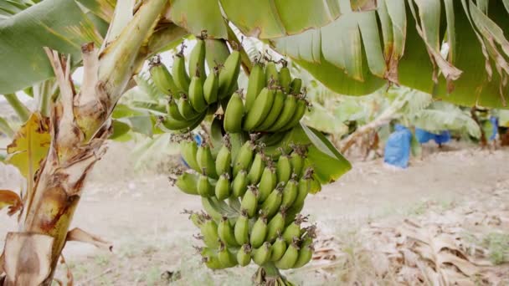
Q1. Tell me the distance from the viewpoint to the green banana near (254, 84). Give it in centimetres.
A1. 172.8

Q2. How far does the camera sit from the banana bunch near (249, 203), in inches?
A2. 64.7

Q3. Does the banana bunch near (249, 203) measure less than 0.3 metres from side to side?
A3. No

